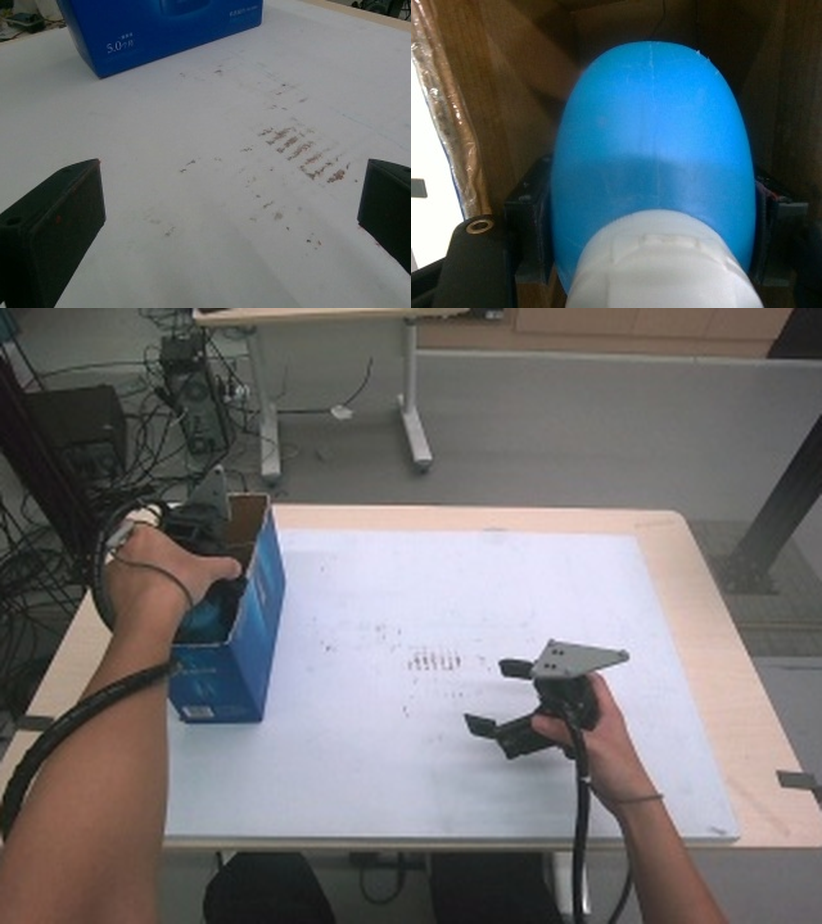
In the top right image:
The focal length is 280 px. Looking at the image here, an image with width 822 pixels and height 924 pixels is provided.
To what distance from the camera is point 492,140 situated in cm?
8.8

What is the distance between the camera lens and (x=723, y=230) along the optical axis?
7.2 cm

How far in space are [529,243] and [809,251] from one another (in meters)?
0.07

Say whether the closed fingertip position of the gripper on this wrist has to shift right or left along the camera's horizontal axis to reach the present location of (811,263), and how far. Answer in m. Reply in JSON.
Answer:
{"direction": "right", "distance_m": 0.038}

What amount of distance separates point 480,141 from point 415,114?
26.9 cm

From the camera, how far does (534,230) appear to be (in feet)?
0.24

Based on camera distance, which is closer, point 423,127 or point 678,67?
point 678,67

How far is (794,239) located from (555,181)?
0.218 feet

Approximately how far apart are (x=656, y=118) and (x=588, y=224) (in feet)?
0.11

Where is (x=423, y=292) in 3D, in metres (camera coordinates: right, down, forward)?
(-0.045, 0.032, 0.063)

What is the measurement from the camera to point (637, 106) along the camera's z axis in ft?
0.24

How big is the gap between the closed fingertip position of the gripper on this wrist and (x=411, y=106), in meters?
0.28

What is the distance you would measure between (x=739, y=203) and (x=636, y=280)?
3.8 centimetres

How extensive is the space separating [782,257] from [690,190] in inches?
1.34

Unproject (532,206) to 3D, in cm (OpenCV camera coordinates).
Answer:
(-2.2, 1.3, 7.1)

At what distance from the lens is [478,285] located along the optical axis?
52 mm

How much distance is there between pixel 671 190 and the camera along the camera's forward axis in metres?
0.07

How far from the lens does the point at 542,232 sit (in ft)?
0.24

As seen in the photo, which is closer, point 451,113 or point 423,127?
point 451,113

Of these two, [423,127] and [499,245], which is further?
[423,127]

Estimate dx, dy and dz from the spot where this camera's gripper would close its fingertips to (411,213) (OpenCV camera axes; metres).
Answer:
(-0.254, 0.064, 0.216)

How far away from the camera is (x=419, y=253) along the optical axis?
13.67 inches

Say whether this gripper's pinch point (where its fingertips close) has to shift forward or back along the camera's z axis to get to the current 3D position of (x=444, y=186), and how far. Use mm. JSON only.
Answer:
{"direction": "forward", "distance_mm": 201}

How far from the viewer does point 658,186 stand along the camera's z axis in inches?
2.73

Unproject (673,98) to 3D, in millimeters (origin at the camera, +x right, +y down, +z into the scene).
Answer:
(15, -15, 74)
